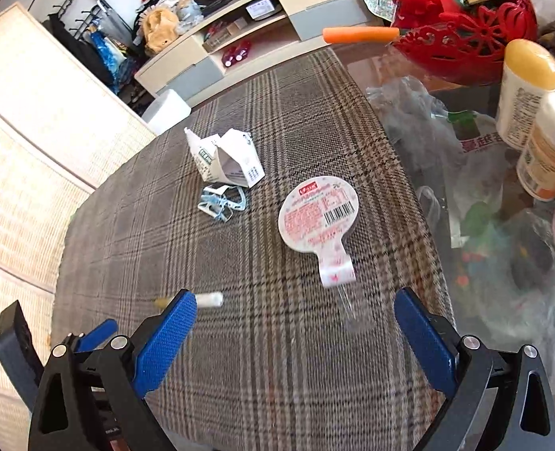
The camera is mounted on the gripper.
Prompt: Any idea how far the surface at x=277, y=220 is from the surface at x=494, y=302, in centimetres? No need to be exact. Don't use digits.
Response: twenty-four centimetres

Prompt: please estimate depth for the surface at x=404, y=159
Use centimetres. No need to be exact. Don't use digits.
Response: thirty centimetres

Prompt: Tell me which of the surface at x=275, y=344 and the surface at x=280, y=84 is more distant from the lens.
Response: the surface at x=280, y=84

Prompt: The surface at x=315, y=312 and the surface at x=324, y=391: distance, in centimetres? No need to be exact. Don't use digits.
Response: six centimetres

